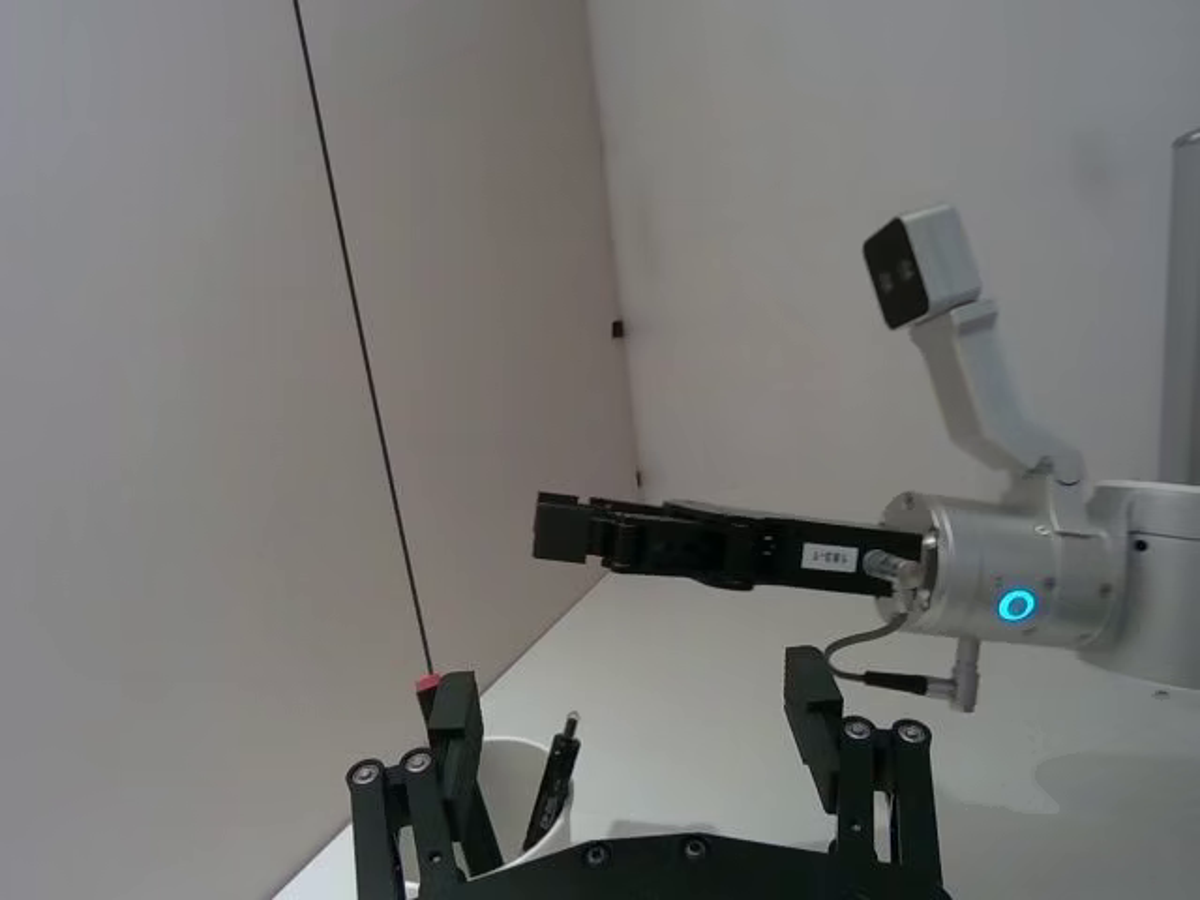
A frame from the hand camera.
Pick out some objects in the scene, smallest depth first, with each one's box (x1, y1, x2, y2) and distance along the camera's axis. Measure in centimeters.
1. black pen: [523, 712, 579, 851]; 30.0 cm
2. white cup: [399, 737, 574, 900]; 33.9 cm

